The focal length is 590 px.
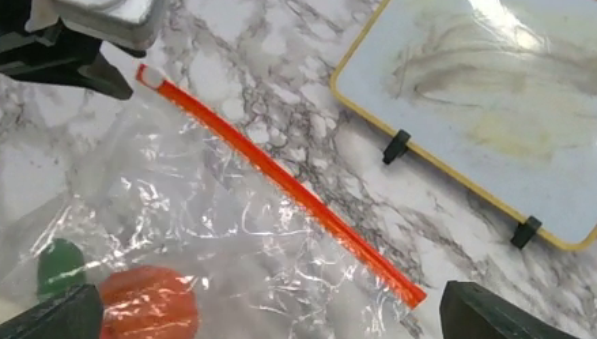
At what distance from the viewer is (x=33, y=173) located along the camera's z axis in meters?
0.520

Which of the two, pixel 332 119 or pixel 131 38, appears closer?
pixel 131 38

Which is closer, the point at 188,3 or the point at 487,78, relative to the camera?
the point at 487,78

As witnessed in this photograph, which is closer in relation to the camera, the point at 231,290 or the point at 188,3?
the point at 231,290

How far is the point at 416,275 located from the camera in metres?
0.514

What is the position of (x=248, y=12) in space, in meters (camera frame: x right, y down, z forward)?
(-0.062, -0.190, 0.740)

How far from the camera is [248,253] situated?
0.501m

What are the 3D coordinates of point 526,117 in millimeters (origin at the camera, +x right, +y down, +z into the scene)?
(214, -48, 558)

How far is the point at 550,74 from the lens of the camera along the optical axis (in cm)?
55.7

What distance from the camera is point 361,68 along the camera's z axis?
2.031 ft

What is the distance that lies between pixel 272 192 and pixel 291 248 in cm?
6.4

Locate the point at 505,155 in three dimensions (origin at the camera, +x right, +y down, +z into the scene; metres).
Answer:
(0.195, -0.012, 0.557)

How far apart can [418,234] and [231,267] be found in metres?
0.178

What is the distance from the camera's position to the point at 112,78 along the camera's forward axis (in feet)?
1.210

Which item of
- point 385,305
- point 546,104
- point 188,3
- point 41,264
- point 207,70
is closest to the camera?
point 41,264

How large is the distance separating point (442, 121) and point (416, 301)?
27.0 centimetres

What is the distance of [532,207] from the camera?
0.542m

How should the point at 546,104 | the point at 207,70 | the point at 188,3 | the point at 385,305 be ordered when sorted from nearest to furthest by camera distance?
the point at 385,305 → the point at 546,104 → the point at 207,70 → the point at 188,3

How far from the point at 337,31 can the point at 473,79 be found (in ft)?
0.722

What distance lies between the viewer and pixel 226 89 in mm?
638

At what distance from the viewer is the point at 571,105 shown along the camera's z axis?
54.6 centimetres

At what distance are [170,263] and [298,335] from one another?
0.395ft

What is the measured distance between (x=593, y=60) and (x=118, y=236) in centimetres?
45.1
